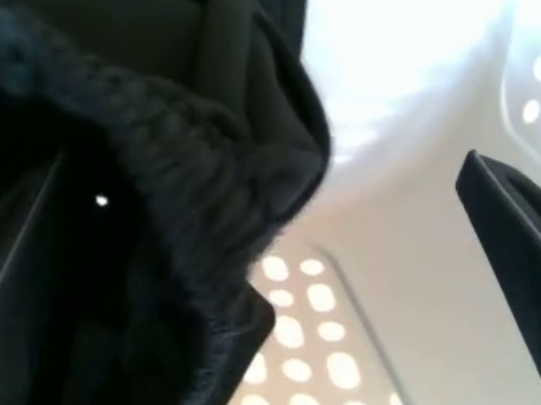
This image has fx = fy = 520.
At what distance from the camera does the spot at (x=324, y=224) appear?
Close to 440 millimeters.
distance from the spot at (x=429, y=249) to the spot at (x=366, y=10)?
Close to 182 millimeters.
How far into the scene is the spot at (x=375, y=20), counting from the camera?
396 millimeters from the camera.
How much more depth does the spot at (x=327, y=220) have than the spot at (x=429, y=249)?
Around 59 millimeters, I think.
